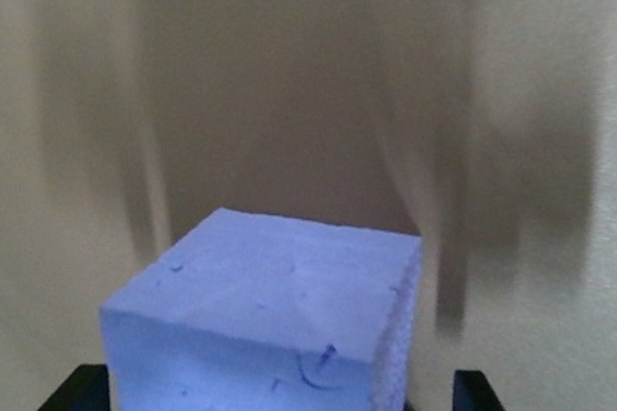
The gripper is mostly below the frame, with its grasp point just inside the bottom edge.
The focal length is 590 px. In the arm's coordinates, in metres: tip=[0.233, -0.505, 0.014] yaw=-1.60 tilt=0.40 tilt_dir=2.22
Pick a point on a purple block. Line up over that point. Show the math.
Purple block: at (259, 384)
Going straight down, the gripper lands at: (282, 400)
Offset right in the image ≈ 0.010 m (measured in the arm's xy plane; from this camera angle, the point appears left of the landing spot)
Offset up in the image ≈ 0.034 m
Image right, in the arm's axes = (cos(yaw), sin(yaw)) = (cos(-1.60), sin(-1.60)) = (-0.029, -1.000)
Image up, in the arm's axes = (-sin(yaw), cos(yaw)) = (1.000, -0.029)
Move = offset right · image right + offset up · image up = 0.010 · (-0.029, -1.000) + 0.034 · (1.000, -0.029) = (0.034, -0.011) m
Goal = tip + move = (0.233, -0.505) + (0.034, -0.011) = (0.267, -0.516) m
Length of the move = √(0.034² + (-0.011)²) = 0.036 m
Lined up already (within 0.02 m)? 0.036 ≥ 0.02, so no
